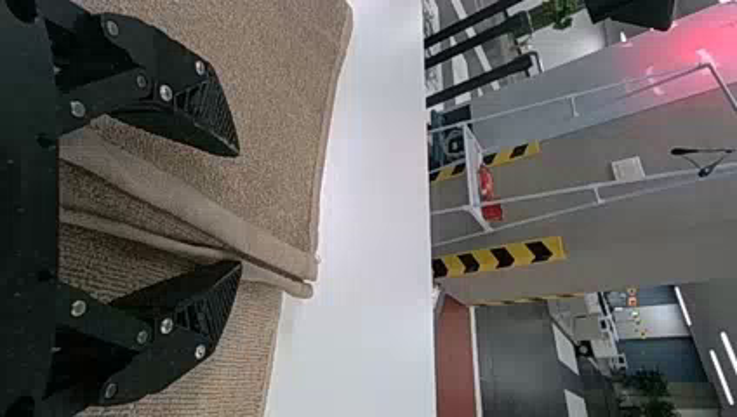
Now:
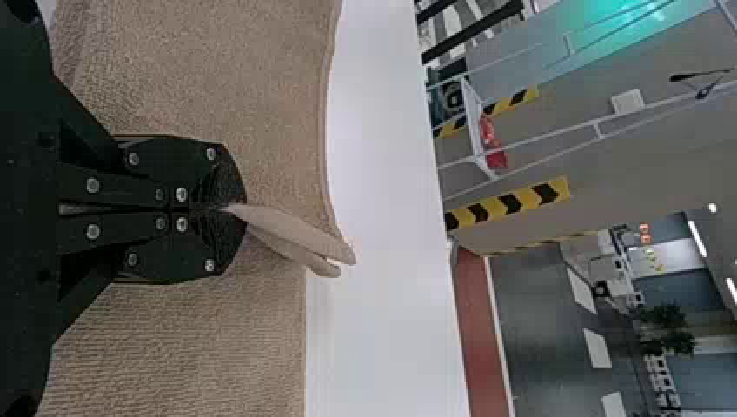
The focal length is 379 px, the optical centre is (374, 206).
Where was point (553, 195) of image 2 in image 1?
[547, 254]
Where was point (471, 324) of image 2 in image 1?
[451, 377]
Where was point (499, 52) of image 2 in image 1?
[504, 105]
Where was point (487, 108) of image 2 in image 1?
[487, 158]
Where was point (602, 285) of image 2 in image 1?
[586, 344]
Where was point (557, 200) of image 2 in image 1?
[550, 260]
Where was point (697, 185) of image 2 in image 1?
[692, 260]
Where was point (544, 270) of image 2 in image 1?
[530, 323]
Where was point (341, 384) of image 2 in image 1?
out of view
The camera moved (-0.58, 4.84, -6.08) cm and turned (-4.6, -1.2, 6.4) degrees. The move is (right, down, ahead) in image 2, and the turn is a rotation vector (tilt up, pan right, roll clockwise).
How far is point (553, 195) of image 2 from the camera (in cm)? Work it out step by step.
Same point in image 1: (547, 254)
Lens distortion: small
With the camera's turn undone = (547, 254) rotated by (4.6, 1.2, -6.4) degrees = (558, 204)
Disparity in y = 204 - 195 = 9 px, too small to triangulate
Estimated depth ~ 195.8 cm
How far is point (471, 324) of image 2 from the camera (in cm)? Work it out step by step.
Same point in image 1: (451, 377)
Lens distortion: small
With the camera's turn undone = (451, 377) rotated by (4.6, 1.2, -6.4) degrees = (473, 333)
Disparity in y = 333 - 324 = 9 px, too small to triangulate
Estimated depth ~ 258.0 cm
